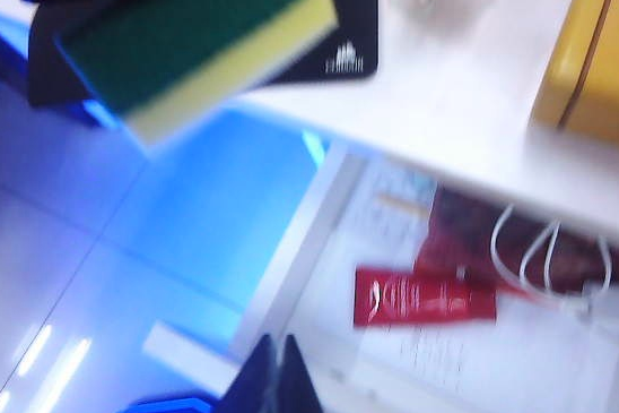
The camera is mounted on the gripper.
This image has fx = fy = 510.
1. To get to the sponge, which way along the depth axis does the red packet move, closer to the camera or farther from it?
Closer.
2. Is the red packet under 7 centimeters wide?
Yep.
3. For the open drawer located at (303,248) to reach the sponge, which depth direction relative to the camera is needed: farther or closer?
Closer.
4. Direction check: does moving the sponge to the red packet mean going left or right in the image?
Right.
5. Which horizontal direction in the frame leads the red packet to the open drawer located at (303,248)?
Left.
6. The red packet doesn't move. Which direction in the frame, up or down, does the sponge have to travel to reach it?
Down.
